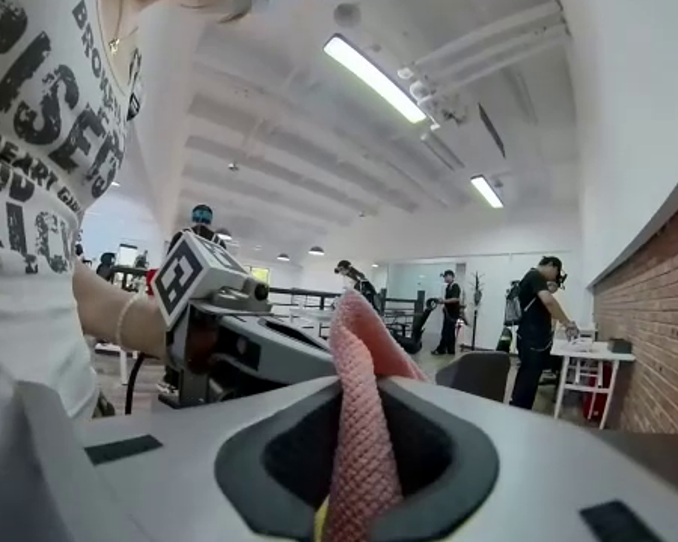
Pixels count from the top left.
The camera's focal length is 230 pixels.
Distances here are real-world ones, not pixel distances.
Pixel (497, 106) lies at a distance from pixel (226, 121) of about 371 cm.
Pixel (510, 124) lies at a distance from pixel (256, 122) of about 359 cm.
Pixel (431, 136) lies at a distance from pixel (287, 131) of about 239 cm.
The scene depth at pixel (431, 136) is 219 cm.
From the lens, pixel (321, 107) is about 261 cm away.
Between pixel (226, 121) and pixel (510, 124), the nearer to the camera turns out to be pixel (510, 124).
